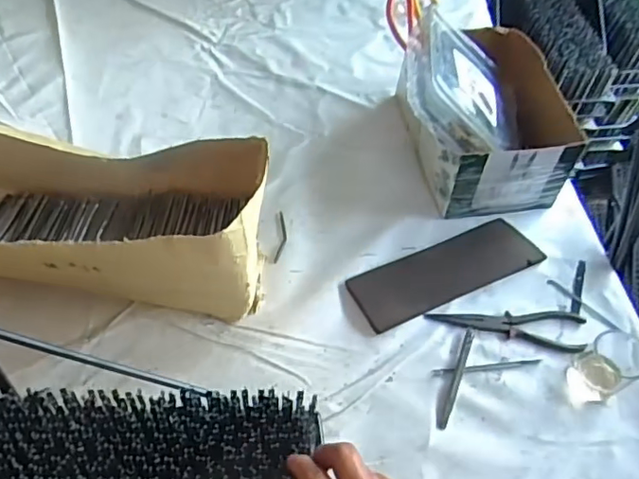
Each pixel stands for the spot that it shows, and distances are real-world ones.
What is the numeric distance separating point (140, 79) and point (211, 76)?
0.412 feet

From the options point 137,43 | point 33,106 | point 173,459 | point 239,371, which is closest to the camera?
point 173,459

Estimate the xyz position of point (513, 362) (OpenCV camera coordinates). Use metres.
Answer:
(0.230, 0.149, 0.713)

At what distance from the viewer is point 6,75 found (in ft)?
3.098

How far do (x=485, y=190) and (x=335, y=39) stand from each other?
0.455 meters

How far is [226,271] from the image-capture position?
61.5 centimetres

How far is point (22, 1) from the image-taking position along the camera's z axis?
1073 mm

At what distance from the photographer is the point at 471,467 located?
0.624m

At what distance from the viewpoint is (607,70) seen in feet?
4.080

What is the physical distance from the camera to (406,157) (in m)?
0.926

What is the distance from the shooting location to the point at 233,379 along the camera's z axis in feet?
2.130

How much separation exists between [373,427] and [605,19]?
118.5 centimetres

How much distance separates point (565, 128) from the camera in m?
0.818

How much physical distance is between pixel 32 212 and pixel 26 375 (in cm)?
24.6

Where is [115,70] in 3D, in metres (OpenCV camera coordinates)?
(-0.365, -0.300, 0.979)

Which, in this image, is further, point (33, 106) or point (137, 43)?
point (137, 43)

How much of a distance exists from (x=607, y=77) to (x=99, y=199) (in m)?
1.036

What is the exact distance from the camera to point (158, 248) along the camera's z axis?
0.580 meters

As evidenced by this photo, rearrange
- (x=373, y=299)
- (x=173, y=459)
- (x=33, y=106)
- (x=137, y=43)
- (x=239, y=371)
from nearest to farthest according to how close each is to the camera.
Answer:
(x=173, y=459), (x=239, y=371), (x=373, y=299), (x=33, y=106), (x=137, y=43)

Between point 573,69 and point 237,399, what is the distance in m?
1.075

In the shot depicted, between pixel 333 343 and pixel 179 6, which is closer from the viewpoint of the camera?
pixel 333 343

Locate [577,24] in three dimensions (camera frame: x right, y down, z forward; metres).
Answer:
(0.554, -0.467, 1.337)

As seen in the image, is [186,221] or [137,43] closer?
[186,221]
